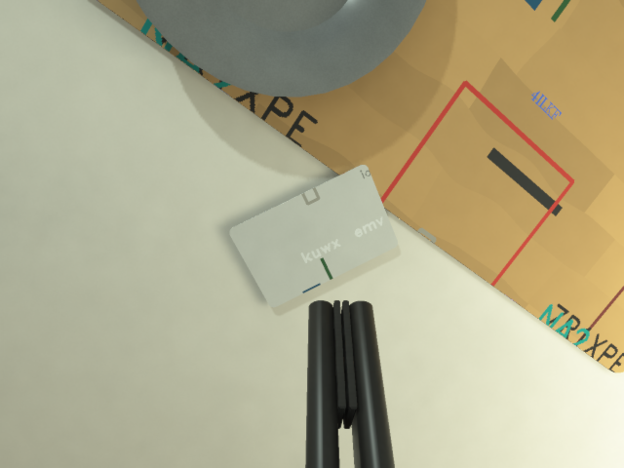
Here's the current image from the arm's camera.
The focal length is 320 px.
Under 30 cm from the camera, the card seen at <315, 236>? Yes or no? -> yes
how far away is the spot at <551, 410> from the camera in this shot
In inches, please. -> 9.7 in
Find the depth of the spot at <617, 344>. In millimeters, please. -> 238 mm
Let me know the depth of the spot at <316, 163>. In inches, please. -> 7.0 in
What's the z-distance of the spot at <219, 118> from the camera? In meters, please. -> 0.167 m
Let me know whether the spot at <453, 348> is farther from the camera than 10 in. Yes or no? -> no
